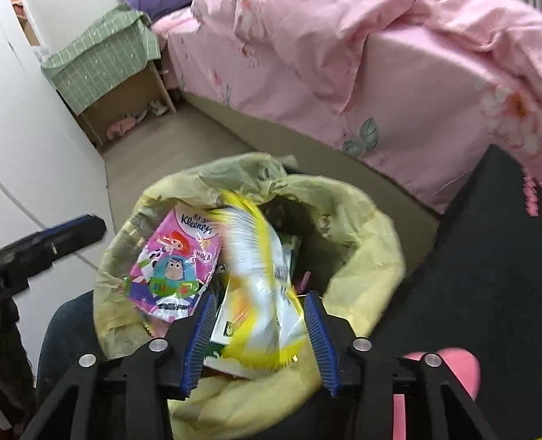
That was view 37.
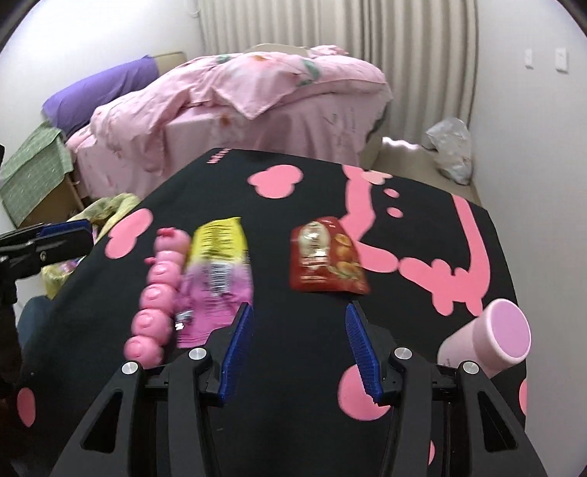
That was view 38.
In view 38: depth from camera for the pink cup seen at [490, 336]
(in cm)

9.8

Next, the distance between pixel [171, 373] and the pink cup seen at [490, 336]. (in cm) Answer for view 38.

16.6

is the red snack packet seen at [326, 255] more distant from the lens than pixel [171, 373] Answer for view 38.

yes

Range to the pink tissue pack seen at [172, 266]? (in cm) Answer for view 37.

18.8

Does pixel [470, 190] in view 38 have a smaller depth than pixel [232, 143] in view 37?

no

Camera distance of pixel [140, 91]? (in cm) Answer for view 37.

136.5

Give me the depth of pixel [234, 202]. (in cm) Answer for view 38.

29.7

